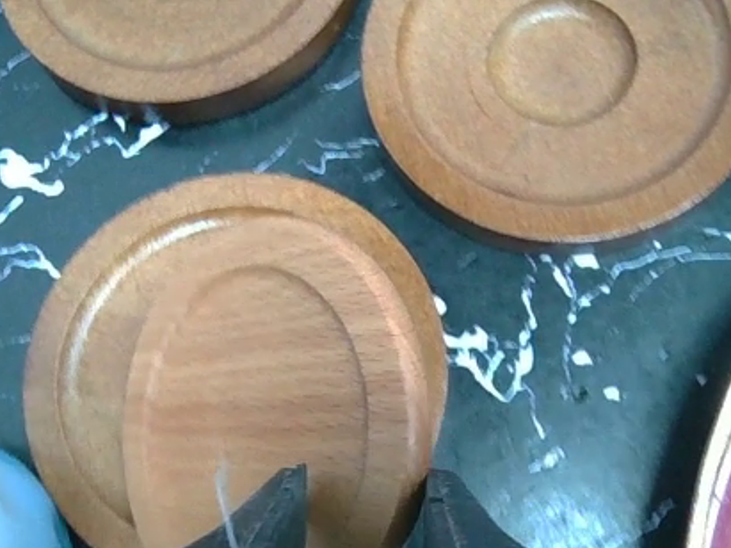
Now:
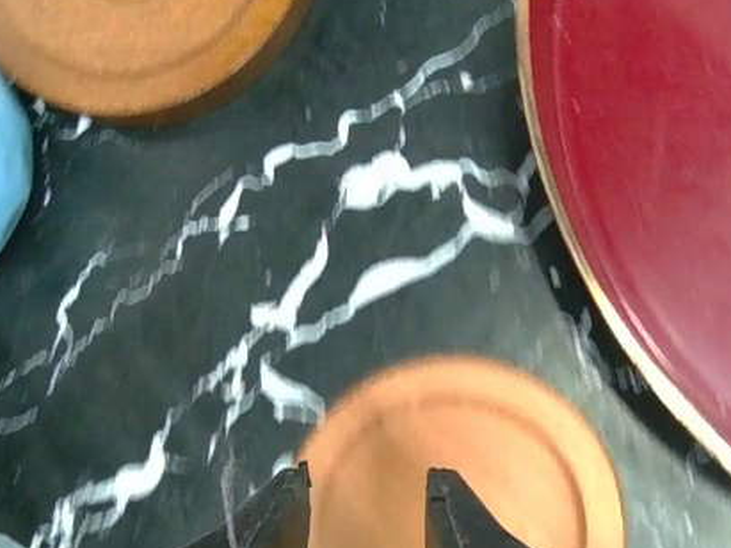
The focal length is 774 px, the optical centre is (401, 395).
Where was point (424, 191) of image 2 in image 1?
out of view
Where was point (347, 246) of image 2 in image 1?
out of view
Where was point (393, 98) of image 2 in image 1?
out of view
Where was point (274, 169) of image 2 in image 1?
out of view
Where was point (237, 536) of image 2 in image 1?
on the gripper
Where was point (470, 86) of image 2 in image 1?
out of view
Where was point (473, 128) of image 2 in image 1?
out of view
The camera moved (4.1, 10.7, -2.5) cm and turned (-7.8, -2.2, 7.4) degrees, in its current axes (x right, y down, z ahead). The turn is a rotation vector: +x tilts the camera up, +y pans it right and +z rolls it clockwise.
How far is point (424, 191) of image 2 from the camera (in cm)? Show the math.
Match in image 1: out of view, so can't triangulate
Depth ≈ 21.7 cm
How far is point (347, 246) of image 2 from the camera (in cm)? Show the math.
Match in image 1: out of view, so can't triangulate
Depth ≈ 21.9 cm
